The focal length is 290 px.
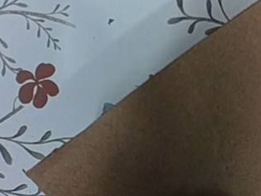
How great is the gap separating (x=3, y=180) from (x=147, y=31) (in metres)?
0.09

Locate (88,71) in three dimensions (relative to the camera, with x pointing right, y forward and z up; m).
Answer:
(-0.017, 0.113, 0.011)

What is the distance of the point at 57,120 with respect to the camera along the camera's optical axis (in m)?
0.12

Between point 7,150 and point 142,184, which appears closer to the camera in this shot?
point 142,184

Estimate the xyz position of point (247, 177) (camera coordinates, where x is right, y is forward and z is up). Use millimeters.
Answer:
(36, 82, -25)

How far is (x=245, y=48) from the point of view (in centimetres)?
7.3

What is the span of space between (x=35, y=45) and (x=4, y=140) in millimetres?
44

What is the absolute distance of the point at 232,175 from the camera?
8.1 cm

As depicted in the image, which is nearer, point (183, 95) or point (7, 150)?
point (183, 95)

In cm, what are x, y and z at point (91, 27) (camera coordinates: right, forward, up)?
(-1.6, 10.8, 2.7)

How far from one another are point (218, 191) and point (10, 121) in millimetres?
87

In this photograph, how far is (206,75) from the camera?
0.07 meters

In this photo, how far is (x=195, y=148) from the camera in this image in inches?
3.06

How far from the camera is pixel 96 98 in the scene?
0.382 ft

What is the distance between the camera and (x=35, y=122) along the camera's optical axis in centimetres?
11.6

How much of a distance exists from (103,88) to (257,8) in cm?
6.8

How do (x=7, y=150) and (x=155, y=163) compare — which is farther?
(x=7, y=150)

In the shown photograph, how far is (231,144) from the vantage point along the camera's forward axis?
0.257 ft

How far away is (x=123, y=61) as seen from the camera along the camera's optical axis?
0.373ft

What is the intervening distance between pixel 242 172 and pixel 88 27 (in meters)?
0.08
